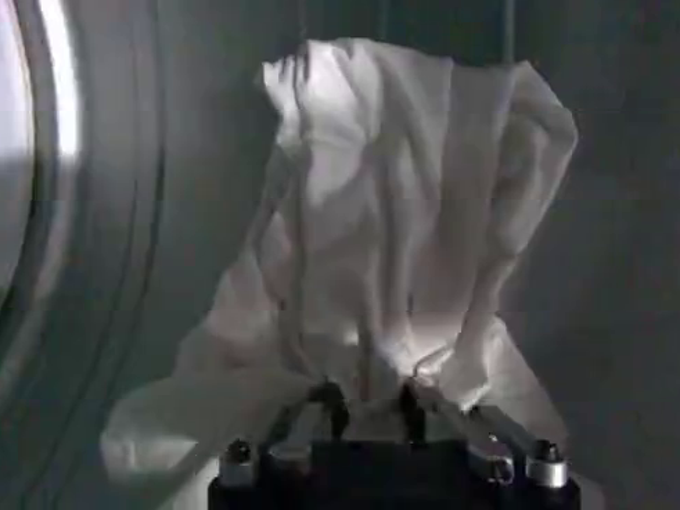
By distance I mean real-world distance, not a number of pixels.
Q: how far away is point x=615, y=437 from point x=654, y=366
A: 38 mm
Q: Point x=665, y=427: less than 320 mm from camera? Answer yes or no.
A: yes
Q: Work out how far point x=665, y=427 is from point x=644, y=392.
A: 16 mm
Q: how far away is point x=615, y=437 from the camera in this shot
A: 206 mm
